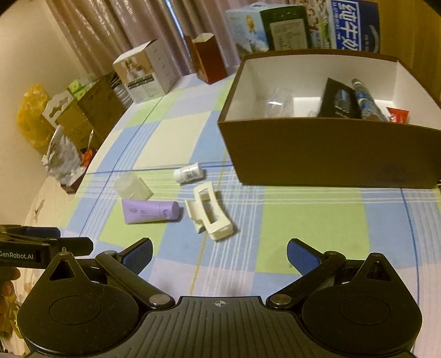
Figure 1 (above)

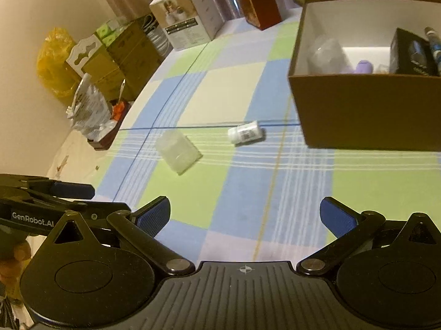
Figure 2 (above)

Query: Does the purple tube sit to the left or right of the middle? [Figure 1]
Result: Left
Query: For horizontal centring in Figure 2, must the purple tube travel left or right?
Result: Left
